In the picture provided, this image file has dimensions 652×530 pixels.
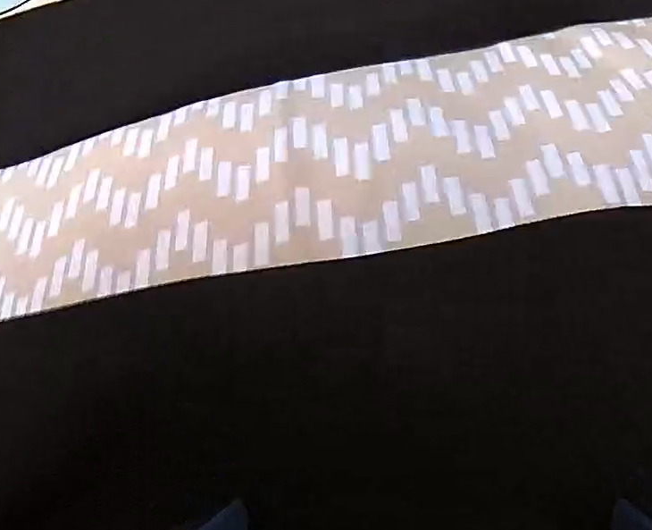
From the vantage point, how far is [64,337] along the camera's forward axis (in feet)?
0.605

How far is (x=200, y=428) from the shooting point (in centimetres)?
16.3

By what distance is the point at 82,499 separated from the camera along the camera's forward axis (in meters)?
0.164

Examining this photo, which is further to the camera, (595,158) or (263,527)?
(595,158)

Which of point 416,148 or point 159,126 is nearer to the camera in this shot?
point 416,148

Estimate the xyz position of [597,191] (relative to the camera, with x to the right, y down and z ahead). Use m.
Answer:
(0.082, -0.024, 0.193)

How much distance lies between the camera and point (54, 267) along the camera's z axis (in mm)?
222

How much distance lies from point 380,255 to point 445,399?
50mm

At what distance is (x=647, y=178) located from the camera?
0.193 m

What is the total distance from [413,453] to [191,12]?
0.236m

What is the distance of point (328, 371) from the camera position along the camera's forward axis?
16.3cm

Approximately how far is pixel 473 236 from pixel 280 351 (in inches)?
2.57

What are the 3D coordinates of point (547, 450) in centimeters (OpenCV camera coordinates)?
(5.1, 4.3, 14.4)

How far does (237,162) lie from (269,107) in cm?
2.9

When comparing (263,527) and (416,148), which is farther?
(416,148)

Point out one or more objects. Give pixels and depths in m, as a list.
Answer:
- bedspread (505, 130): 0.216 m

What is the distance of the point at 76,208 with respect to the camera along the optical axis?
0.237m

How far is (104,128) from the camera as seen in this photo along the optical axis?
0.263 meters
